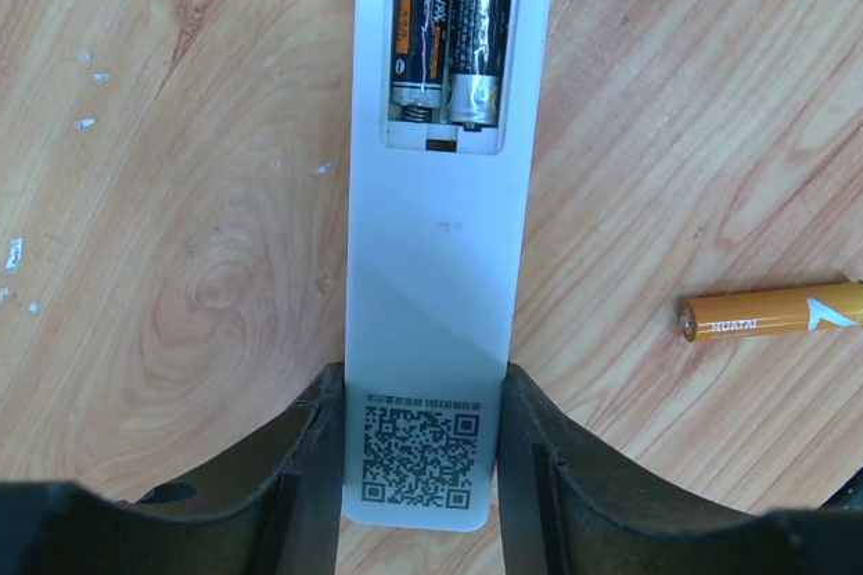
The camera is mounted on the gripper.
In an upside-down mirrored copy of this picture, flipped only top to bottom, which half holds the orange battery at (844, 305): left or right?
A: left
B: right
Answer: B: right
Suppose the robot wants the orange battery at (844, 305) dead centre in its view. Should it rotate the camera right or left?
A: left
B: right
Answer: B: right
